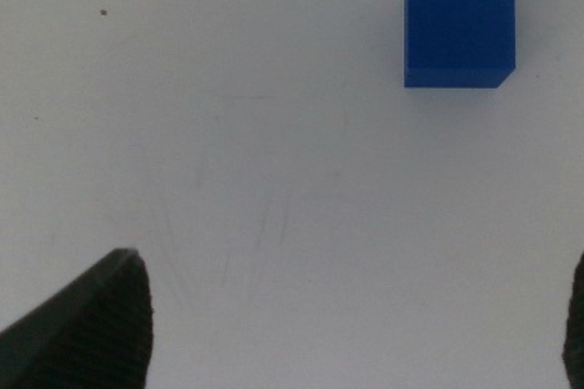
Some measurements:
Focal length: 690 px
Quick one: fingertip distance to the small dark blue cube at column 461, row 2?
Straight-line range from the fingertips to the small dark blue cube at column 461, row 2: 8.6 inches.
